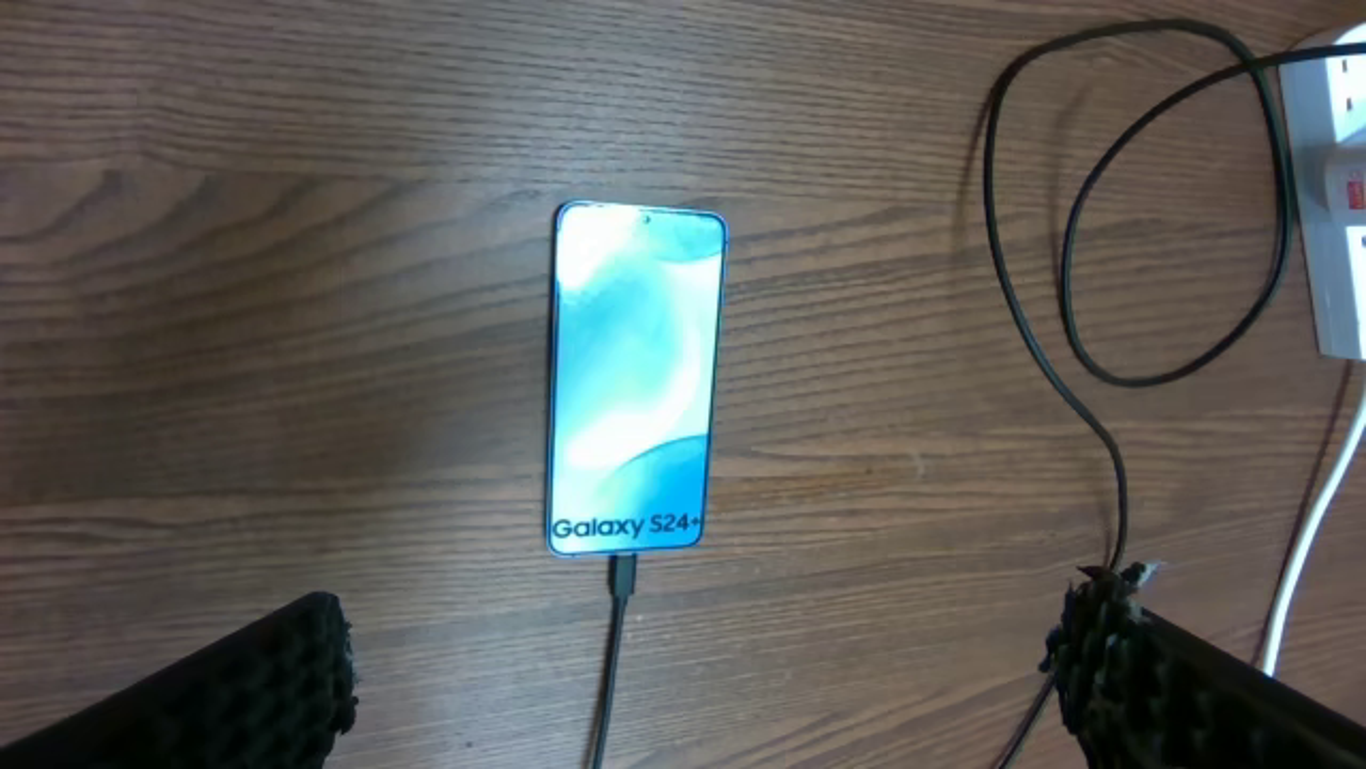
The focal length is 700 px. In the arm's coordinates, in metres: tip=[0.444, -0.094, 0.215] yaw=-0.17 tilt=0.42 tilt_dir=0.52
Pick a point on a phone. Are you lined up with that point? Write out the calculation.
Phone: pixel (637, 255)
Going straight down, the gripper lands at: (515, 368)
Gap right in the image ≈ 0.051 m
Gap up in the image ≈ 0.049 m
Image right, in the arm's axes = (cos(yaw), sin(yaw)) = (cos(-0.17), sin(-0.17)) = (0.986, -0.169)
Image up, in the arm's axes = (-sin(yaw), cos(yaw)) = (0.169, 0.986)
Move = gap right × image right + gap up × image up = 0.051 × (0.986, -0.169) + 0.049 × (0.169, 0.986) = (0.059, 0.040) m
New position = tip + move = (0.444, -0.094) + (0.059, 0.040) = (0.503, -0.054) m
Length of the move = √(0.059² + 0.040²) = 0.071 m
Lined up (within 0.02 m)? 0.071 ≥ 0.02, so no
